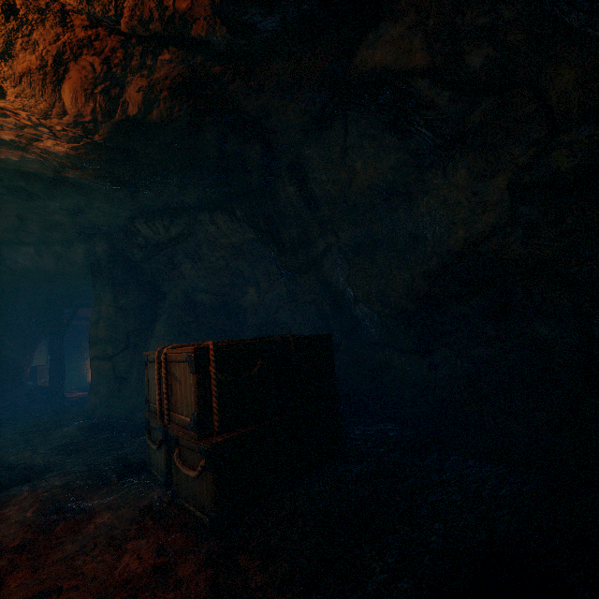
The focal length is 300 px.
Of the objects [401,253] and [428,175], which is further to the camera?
[401,253]

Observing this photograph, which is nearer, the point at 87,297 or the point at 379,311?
the point at 379,311

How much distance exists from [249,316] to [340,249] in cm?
367

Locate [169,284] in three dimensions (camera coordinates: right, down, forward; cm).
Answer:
(-395, -47, 912)

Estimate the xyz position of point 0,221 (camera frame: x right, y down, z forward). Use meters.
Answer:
(-7.36, -1.92, 7.37)

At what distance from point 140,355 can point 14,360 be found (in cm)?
733

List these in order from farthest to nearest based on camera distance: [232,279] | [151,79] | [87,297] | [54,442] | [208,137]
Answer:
[87,297] > [232,279] > [54,442] > [208,137] > [151,79]

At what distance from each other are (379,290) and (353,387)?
6.91 ft

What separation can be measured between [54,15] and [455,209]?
15.5ft

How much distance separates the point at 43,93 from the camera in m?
3.15

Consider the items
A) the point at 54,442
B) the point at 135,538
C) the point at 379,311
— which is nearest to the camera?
the point at 135,538

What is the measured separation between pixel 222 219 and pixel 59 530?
6.19 metres

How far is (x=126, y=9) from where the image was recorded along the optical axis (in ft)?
8.54

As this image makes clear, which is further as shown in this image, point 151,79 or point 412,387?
point 412,387

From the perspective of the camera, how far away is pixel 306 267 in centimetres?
736

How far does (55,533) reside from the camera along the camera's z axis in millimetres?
2951

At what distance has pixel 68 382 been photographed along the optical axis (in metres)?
18.0

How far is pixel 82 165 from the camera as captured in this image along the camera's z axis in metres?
4.38

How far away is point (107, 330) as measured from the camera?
8.55 metres

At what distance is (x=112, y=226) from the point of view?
8062 mm

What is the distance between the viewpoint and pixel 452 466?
3691mm

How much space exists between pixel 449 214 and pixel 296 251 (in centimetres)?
381

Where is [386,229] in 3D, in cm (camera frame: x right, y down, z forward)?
(174, -141, 604)
